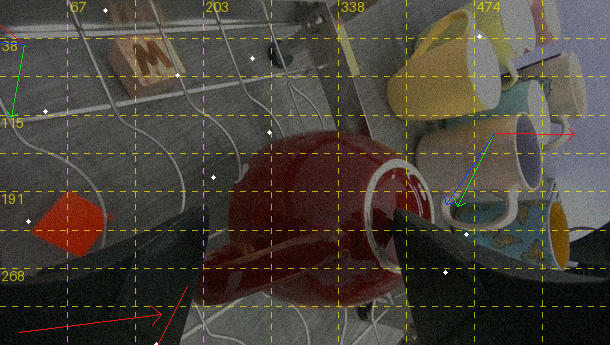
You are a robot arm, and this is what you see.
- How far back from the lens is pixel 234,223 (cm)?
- about 16.2 cm
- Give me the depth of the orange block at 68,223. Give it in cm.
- about 15.4 cm
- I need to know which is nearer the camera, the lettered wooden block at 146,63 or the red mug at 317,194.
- the red mug
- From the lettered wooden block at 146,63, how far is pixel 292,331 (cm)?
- about 22.7 cm
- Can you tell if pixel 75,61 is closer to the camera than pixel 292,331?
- yes
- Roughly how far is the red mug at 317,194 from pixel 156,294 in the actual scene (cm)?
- about 7.2 cm
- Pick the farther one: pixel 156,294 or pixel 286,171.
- pixel 286,171
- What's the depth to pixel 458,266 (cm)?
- about 8.4 cm
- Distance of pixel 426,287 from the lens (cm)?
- about 10.6 cm
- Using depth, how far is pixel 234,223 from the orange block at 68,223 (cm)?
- about 8.2 cm
